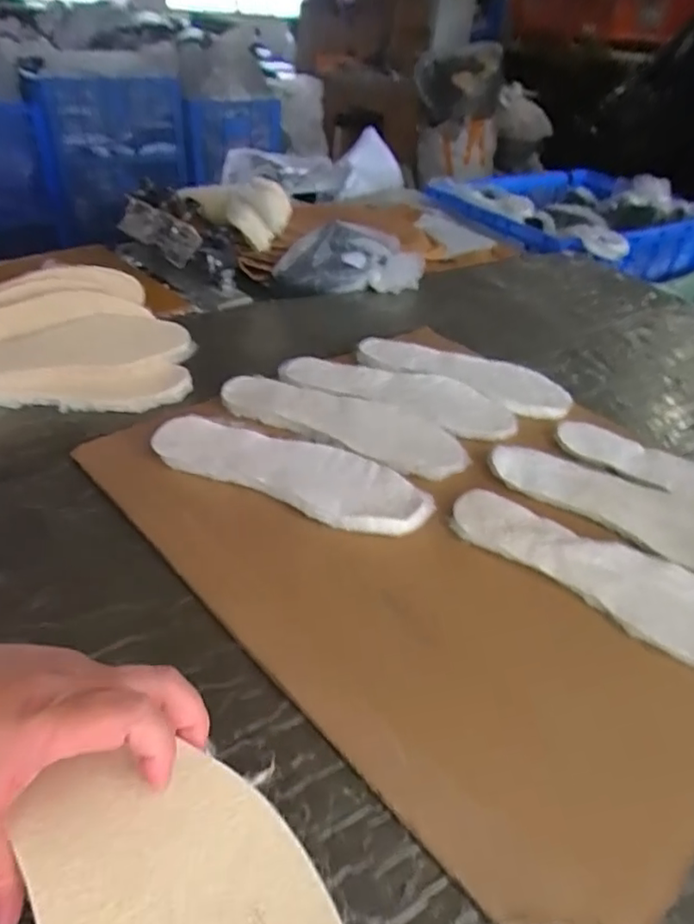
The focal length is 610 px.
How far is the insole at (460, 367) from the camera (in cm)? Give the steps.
Opposite edges: (363, 340), (570, 409)
Real size ≈ 28.6 cm
Size in pixels = √((570 − 363)² + (409 − 340)²) = 218 px
Distance = focal length × real size ÷ size in pixels = 610 × 28.6 ÷ 218 = 80.0 cm
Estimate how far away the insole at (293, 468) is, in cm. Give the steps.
Opposite edges: (163, 423), (427, 520)
Real size ≈ 28.6 cm
Size in pixels = √((427 − 163)² + (520 − 423)²) = 281 px
Distance = focal length × real size ÷ size in pixels = 610 × 28.6 ÷ 281 = 62.1 cm
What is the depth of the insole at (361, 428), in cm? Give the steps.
Opposite edges: (228, 380), (469, 464)
Real size ≈ 29.2 cm
Size in pixels = √((469 − 228)² + (464 − 380)²) = 255 px
Distance = focal length × real size ÷ size in pixels = 610 × 29.2 ÷ 255 = 69.9 cm
